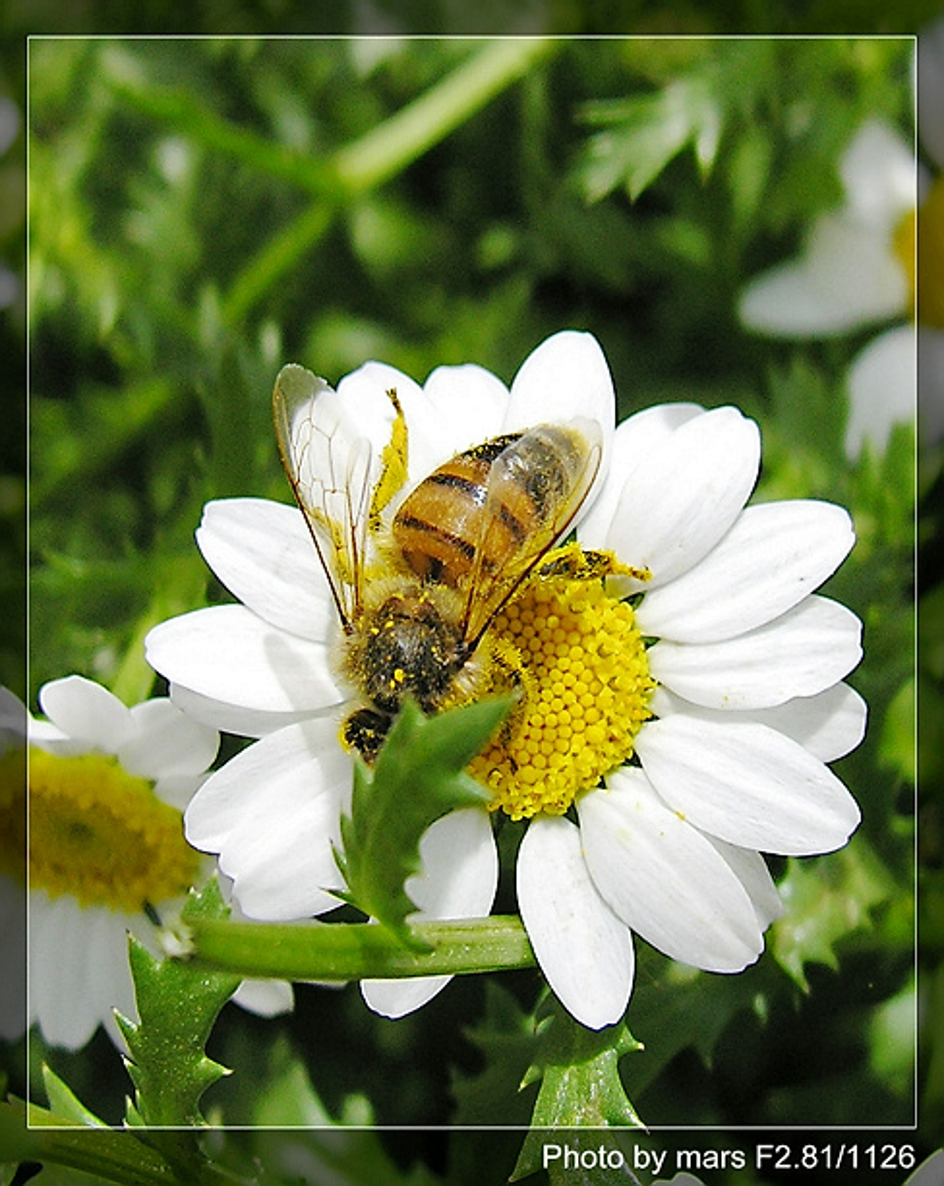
the honey bee longest visible dimension	14 mm
width of the white daisy at pixel 594,714	26 mm
grip width for the green stalk at pixel 362,947	2 mm
